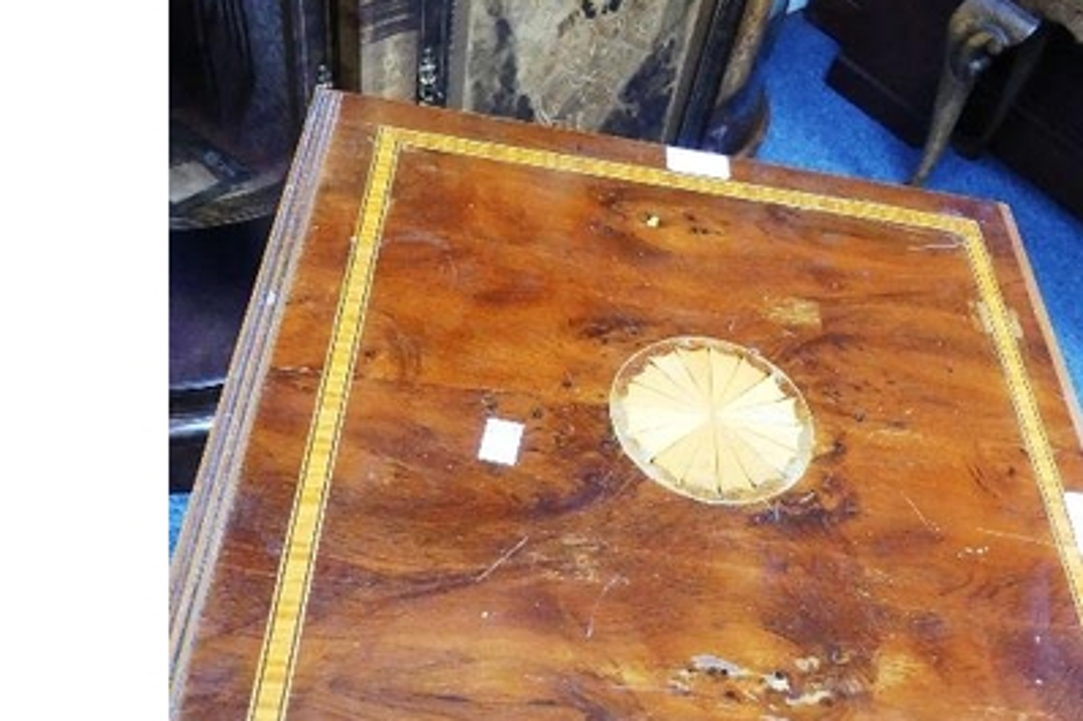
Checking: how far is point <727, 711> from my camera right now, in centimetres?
81.5 centimetres
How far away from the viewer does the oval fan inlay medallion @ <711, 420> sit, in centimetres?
92.1 centimetres
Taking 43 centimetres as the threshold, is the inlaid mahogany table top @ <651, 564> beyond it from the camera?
yes
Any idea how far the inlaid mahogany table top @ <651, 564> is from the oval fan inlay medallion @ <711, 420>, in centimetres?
10.2 centimetres
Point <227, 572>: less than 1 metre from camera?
yes
